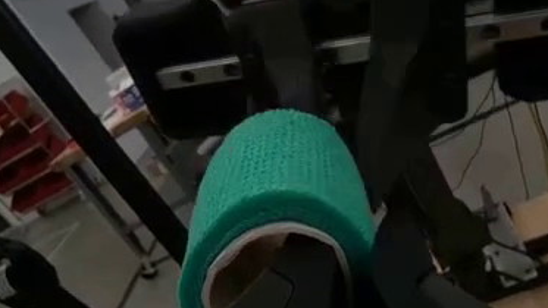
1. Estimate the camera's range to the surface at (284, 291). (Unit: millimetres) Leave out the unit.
66
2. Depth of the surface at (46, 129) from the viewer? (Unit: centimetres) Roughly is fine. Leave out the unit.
468
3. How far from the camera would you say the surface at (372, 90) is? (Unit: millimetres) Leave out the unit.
136
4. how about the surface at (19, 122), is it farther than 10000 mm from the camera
no
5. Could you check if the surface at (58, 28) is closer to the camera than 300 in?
yes
